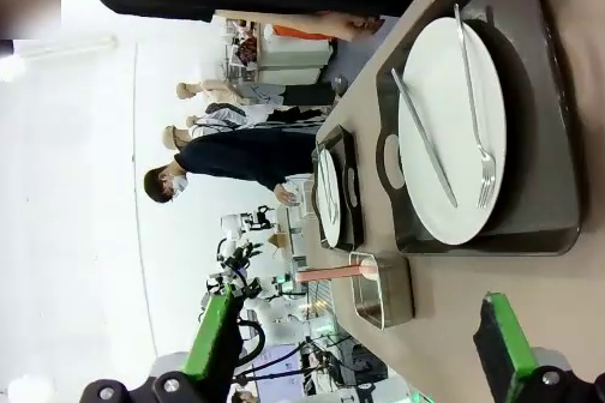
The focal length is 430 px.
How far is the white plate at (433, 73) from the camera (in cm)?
48.5
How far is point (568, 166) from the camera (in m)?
0.33
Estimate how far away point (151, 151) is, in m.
4.15
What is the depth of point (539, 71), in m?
0.35
